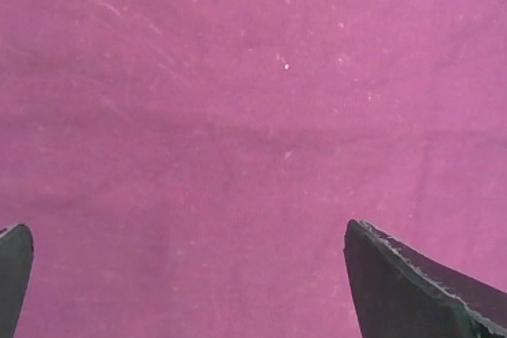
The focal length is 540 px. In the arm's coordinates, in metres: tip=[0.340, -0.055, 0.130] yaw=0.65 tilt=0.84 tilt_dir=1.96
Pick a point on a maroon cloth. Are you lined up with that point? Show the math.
Maroon cloth: at (187, 40)
Spot straight below the gripper: (131, 181)
Error right in the image ≈ 0.027 m
Error up in the image ≈ 0.069 m
Image right, in the arm's axes = (cos(yaw), sin(yaw)) = (cos(0.65), sin(0.65)) = (0.796, 0.605)
Image up, in the arm's axes = (-sin(yaw), cos(yaw)) = (-0.605, 0.796)
Move = error right × image right + error up × image up = 0.027 × (0.796, 0.605) + 0.069 × (-0.605, 0.796) = (-0.020, 0.071) m
Goal = tip + move = (0.340, -0.055) + (-0.020, 0.071) = (0.320, 0.016) m
Distance to move = √((-0.020)² + 0.071²) = 0.074 m
Lined up (within 0.02 m)? 0.074 ≥ 0.02, so no
